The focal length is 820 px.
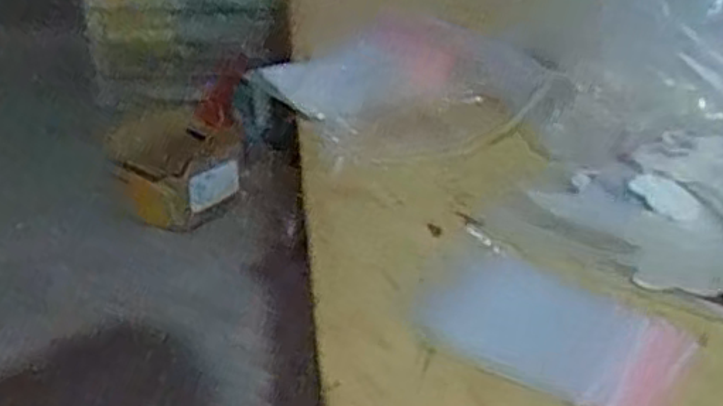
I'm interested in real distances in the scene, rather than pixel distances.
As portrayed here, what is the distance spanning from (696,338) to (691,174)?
15.8 cm

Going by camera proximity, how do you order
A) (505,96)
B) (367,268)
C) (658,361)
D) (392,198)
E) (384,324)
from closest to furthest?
(658,361) → (384,324) → (367,268) → (392,198) → (505,96)

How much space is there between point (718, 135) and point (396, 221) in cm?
23.1

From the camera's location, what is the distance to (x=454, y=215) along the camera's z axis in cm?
49.9

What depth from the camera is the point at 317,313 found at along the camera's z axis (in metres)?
0.418

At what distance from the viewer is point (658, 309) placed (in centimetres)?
41.3

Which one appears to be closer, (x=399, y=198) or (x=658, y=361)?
(x=658, y=361)

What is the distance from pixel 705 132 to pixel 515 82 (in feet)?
0.460

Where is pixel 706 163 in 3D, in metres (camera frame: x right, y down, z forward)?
(0.223, -0.026, 0.517)

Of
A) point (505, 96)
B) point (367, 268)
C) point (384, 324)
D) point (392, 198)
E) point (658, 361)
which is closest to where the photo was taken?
point (658, 361)

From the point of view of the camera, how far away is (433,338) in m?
0.402

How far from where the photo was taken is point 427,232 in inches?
19.10

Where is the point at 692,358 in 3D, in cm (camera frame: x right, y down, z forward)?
(15.8, 7.4, 38.1)

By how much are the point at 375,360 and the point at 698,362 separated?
0.503 feet

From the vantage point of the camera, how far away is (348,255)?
0.467 metres

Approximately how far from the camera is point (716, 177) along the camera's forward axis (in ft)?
1.623

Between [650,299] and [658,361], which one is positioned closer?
[658,361]

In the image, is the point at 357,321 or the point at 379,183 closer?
the point at 357,321

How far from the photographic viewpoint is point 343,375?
0.379 m

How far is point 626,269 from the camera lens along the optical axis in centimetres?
44.1

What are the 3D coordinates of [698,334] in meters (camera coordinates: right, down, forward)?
(0.167, 0.065, 0.395)

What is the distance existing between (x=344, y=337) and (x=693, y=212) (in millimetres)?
234

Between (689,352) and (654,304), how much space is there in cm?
3.9
